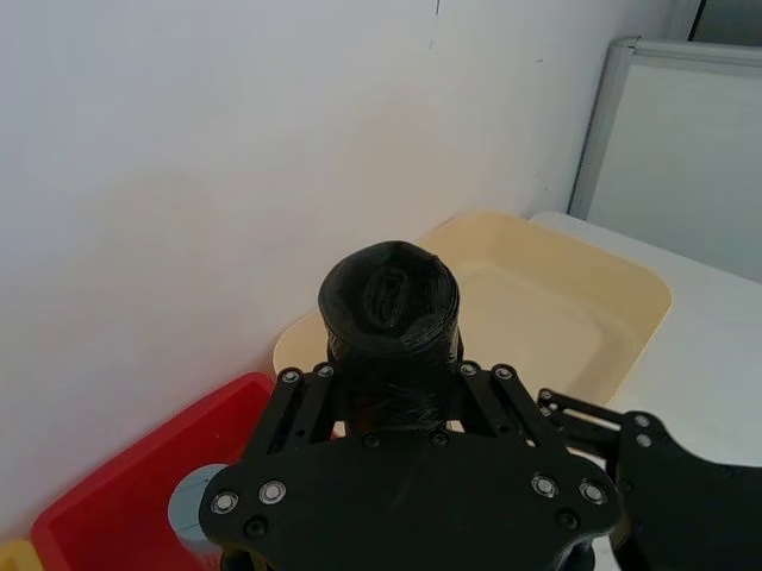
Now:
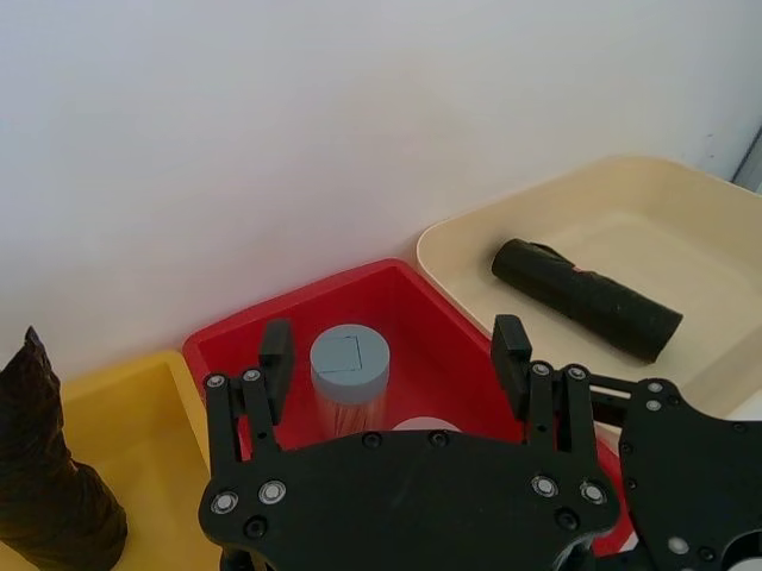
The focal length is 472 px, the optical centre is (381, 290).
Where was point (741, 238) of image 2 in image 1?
[571, 273]
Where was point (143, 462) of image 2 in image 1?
out of view
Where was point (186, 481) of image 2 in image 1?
out of view
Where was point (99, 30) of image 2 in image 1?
out of view
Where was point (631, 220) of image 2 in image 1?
[483, 267]
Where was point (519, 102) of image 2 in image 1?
[345, 202]
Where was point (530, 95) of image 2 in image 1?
[354, 193]
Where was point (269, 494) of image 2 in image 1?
on the gripper
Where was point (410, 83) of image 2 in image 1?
[224, 219]
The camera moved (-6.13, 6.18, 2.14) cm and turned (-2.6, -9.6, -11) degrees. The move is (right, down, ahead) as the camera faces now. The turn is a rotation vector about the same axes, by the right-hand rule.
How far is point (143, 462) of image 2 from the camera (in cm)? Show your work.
In image 1: out of view, so can't triangulate
Depth by eye ≈ 32.5 cm
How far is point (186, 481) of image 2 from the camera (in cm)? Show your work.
In image 1: out of view, so can't triangulate
Depth by eye ≈ 31.6 cm
